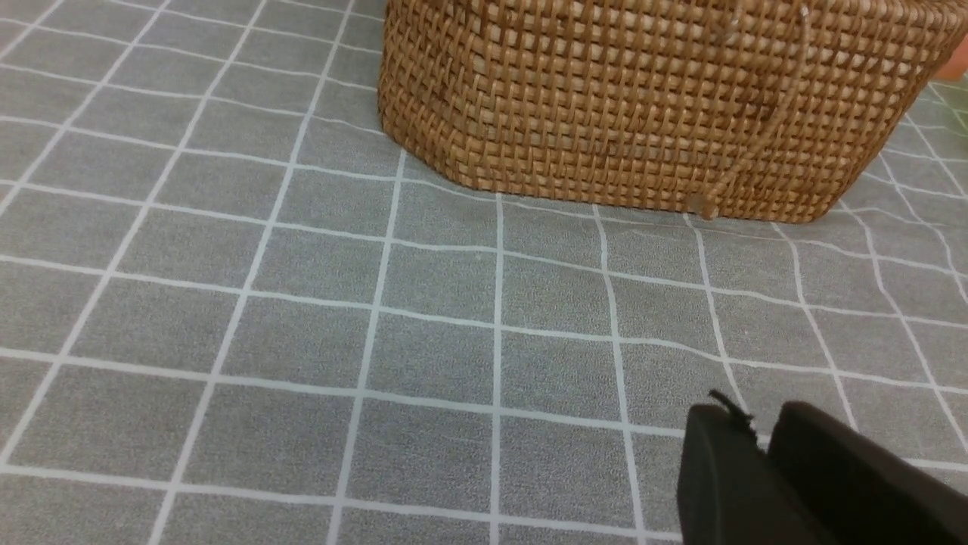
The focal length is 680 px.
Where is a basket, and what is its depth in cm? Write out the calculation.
Pixel: (642, 107)
Edge pixels: (378, 111), (906, 111)
Size in the image = 906 − 378 = 528 px
Actual size ≈ 25.0 cm
Depth = focal length × actual size / size in the image = 680 × 25.0 / 528 = 32.2 cm
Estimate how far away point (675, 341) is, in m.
0.288
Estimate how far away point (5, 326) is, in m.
0.232
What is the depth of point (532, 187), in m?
0.331
